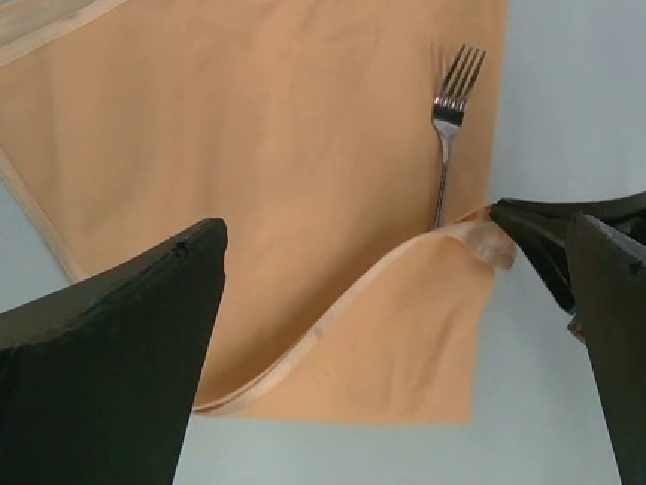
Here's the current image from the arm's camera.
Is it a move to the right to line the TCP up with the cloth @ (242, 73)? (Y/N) N
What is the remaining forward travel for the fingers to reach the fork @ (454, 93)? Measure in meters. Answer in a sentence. To be level with the fork @ (454, 93), the gripper must still advance 0.221 m.
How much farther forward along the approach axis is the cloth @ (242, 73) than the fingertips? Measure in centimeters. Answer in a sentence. Counting only the direction the gripper points, the cloth @ (242, 73) is ahead of the jaw tips by 17.7 cm.
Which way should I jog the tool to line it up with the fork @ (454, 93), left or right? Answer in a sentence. For alignment with the fork @ (454, 93), the direction of travel is right.
